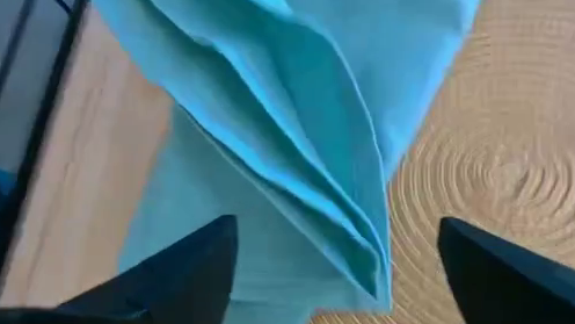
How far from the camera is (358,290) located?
147mm

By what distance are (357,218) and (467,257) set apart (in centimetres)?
6.0

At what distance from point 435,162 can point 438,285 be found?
2.06 inches

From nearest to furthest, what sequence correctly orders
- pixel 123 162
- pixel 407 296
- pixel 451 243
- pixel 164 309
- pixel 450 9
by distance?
1. pixel 164 309
2. pixel 451 243
3. pixel 407 296
4. pixel 450 9
5. pixel 123 162

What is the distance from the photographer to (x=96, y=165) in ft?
0.743

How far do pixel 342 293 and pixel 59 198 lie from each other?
0.178m

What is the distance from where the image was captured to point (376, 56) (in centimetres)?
18.2

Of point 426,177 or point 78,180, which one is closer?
point 426,177

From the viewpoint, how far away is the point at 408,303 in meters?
0.145

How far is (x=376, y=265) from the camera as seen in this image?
0.146m

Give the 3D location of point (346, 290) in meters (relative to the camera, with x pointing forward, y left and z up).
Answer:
(0.148, -0.024, -0.052)

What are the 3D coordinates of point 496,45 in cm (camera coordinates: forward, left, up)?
(17.4, -10.0, 5.5)

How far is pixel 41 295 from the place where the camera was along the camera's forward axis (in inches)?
8.00

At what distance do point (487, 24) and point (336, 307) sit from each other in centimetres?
15.1

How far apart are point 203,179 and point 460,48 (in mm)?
146

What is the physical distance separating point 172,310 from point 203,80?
99mm

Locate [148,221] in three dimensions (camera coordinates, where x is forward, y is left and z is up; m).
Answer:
(0.200, 0.073, -0.031)

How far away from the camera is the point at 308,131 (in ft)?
0.511

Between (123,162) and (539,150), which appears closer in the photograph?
(539,150)

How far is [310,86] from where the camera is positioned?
0.522ft

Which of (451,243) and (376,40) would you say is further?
(376,40)

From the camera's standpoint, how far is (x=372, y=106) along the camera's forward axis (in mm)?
168

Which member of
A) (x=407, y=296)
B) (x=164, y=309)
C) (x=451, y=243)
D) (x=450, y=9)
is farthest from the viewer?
(x=450, y=9)
